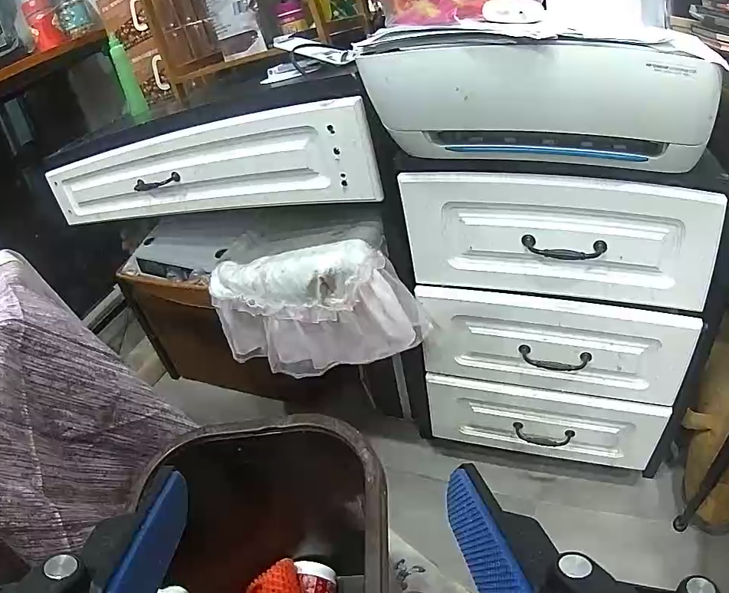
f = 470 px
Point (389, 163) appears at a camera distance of 603 mm.
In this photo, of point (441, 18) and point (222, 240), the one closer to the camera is point (441, 18).
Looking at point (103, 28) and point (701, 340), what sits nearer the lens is point (701, 340).
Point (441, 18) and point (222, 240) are 638 mm apart.
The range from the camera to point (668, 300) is 534 mm.
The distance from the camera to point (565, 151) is 476 mm.
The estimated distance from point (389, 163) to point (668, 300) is 412 mm.
